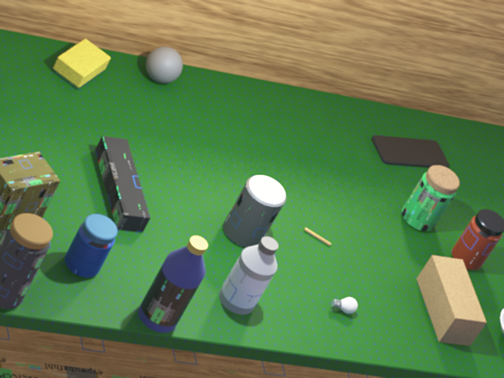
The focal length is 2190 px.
| measured distance the jar at (x=90, y=246) to the box at (x=122, y=184) | 0.7 feet. |
| Euclidean distance the spot at pixel (x=457, y=244) to the spot at pixel (x=46, y=190) | 2.9 feet. |
| the spot at pixel (x=433, y=146) distance from the spot at pixel (x=423, y=281) | 1.3 feet. |
| camera depth of the jar at (x=90, y=246) | 11.4 feet. |
